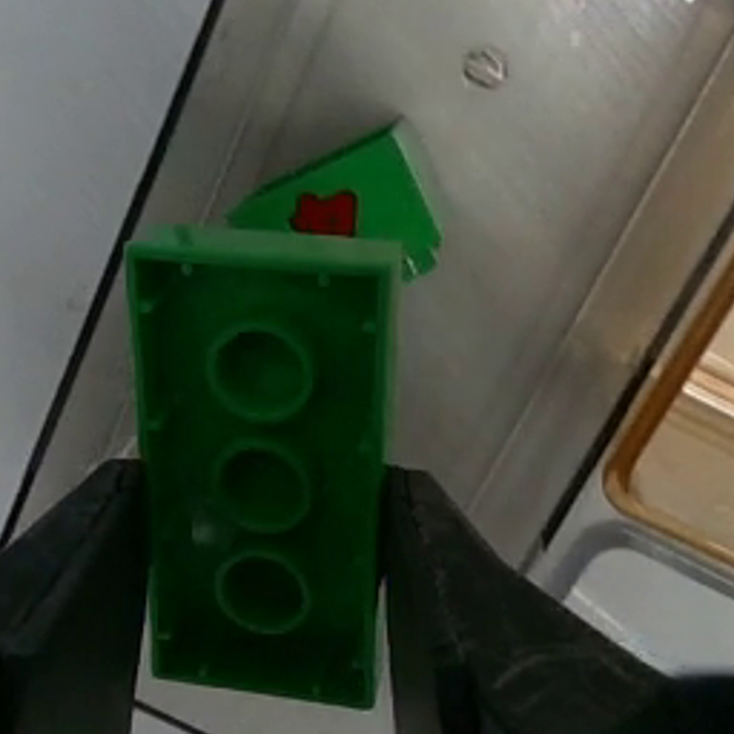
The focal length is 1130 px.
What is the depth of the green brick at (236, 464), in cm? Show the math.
Actual size ~ 3.0 cm
Endpoints: (143, 459), (384, 473)
Size in the image = sqrt((384 - 143)**2 + (473 - 459)**2) = 241 px
Distance = focal length * actual size / size in the image = 1130 * 3.0 / 241 = 14.1 cm
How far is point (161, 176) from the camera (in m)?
0.22
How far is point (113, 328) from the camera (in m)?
0.23
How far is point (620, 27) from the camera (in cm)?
20.0
